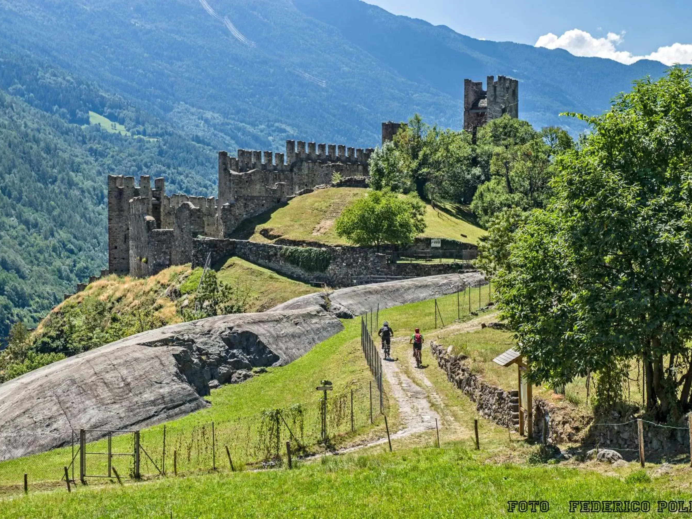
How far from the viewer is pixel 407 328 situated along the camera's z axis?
1762 inches

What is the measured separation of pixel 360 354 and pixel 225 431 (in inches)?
383

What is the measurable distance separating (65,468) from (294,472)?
5.82 m

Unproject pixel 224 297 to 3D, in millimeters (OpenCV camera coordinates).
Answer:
(-6796, 2152, 53722)

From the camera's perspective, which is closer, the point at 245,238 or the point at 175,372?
the point at 175,372

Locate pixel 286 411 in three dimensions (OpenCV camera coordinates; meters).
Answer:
(-1.78, 4.53, 28.59)

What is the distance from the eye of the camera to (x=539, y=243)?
24.1 metres

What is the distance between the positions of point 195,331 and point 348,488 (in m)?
18.8

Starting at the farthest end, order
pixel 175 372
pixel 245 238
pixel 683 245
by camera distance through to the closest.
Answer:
pixel 245 238
pixel 175 372
pixel 683 245

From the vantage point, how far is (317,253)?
2348 inches

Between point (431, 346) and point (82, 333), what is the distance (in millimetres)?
29762

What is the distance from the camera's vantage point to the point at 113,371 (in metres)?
32.7

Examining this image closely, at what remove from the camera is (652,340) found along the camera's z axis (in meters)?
21.9

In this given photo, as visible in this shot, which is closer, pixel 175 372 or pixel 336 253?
pixel 175 372

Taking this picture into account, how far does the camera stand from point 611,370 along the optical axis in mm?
22698

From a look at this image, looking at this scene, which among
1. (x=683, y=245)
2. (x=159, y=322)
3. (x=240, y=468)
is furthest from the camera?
(x=159, y=322)

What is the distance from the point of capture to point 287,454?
80.3ft

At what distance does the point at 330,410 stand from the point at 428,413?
2930mm

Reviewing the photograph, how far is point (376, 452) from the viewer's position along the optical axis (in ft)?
81.4

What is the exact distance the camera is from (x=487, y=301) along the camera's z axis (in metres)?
49.3

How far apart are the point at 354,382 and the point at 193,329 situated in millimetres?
8797

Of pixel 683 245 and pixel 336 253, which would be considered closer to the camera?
pixel 683 245

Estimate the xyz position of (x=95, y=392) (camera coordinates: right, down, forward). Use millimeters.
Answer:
(-8154, 4334, 31216)
